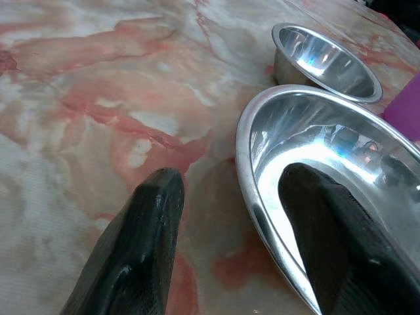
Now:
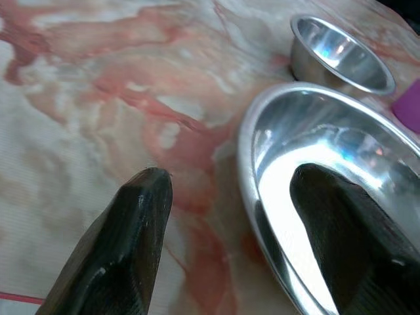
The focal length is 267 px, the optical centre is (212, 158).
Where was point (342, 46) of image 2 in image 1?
[327, 54]
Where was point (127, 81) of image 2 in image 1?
[98, 97]
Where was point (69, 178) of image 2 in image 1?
[24, 203]
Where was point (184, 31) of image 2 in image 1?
[163, 44]
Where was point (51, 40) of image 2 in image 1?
[18, 57]
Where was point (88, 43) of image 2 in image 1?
[58, 59]
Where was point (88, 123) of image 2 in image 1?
[51, 143]
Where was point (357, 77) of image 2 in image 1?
[342, 85]
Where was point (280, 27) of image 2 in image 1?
[265, 37]
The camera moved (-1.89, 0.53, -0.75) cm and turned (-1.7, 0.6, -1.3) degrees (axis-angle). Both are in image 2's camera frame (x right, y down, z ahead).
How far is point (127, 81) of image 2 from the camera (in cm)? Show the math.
Match in image 1: (98, 97)
Lens distortion: small
Without the rotation = (98, 97) rotated by (1.7, -0.6, 1.3) degrees = (95, 86)
Shift in x = 95 − 127 = -32 px
Pixels from centre = 95 − 212 = -117 px
Depth = (focal length × move right − pixels from centre × move ahead) ÷ shift = (267 × (-1.89) − (-117) × (-0.75)) ÷ (-32) = (-504.63 − 87.75) ÷ (-32) = -592.38 ÷ (-32) = 18.5 cm
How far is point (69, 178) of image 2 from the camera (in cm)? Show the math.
Match in image 1: (24, 203)
Lens distortion: small
Without the rotation = (24, 203) rotated by (1.7, -0.6, 1.3) degrees = (20, 191)
Shift in x = 20 − 69 = -49 px
Pixels from centre = 20 − 212 = -192 px
Depth = (focal length × move right − pixels from centre × move ahead) ÷ shift = (267 × (-1.89) − (-192) × (-0.75)) ÷ (-49) = (-504.63 − 144) ÷ (-49) = -648.63 ÷ (-49) = 13.2 cm
